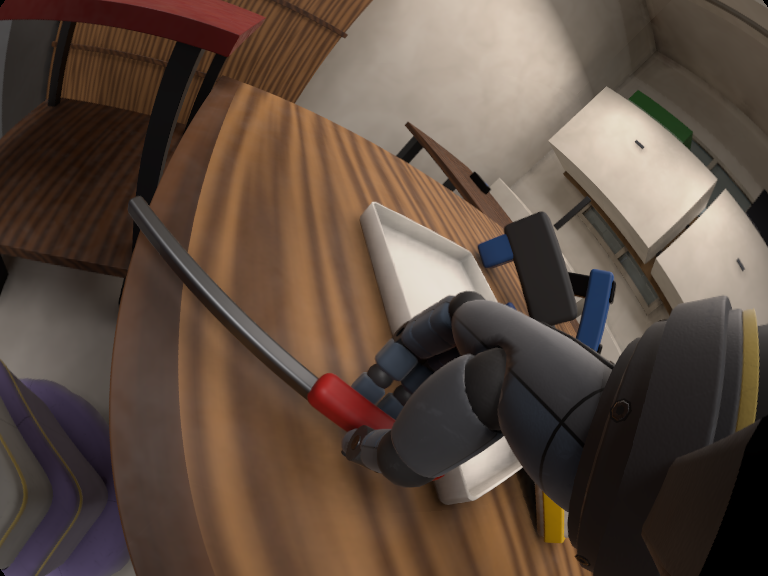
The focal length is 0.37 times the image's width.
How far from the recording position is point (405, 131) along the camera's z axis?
222.0 cm

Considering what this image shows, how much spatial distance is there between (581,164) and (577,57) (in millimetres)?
1236

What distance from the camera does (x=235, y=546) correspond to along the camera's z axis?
0.261 feet

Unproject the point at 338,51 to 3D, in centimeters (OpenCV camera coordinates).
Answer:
(-31.3, -162.8, 148.7)

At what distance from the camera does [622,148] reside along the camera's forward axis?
1.659 meters

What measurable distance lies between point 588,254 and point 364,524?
3147 millimetres

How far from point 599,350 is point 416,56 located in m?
2.194

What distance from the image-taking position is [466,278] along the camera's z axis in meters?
0.423

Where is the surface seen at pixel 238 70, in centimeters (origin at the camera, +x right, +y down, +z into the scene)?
(-80.6, -120.6, 112.2)

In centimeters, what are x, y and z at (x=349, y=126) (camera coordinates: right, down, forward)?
(-27.7, -129.4, 203.9)

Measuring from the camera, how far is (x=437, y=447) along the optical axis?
0.224 feet

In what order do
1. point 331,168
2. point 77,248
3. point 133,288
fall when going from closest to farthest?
point 133,288 → point 331,168 → point 77,248

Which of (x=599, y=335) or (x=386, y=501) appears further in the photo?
(x=599, y=335)

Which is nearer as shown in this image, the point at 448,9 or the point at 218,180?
the point at 218,180

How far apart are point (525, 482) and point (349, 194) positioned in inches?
15.60

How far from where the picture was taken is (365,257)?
28.6cm

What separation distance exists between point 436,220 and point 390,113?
200.1cm

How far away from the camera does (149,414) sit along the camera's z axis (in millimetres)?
93

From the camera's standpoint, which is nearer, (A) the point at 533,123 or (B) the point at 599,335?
(B) the point at 599,335

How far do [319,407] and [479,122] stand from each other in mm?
2866

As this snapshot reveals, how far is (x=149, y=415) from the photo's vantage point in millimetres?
93

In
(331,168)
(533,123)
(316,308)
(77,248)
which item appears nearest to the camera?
(316,308)

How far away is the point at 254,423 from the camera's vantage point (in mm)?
128
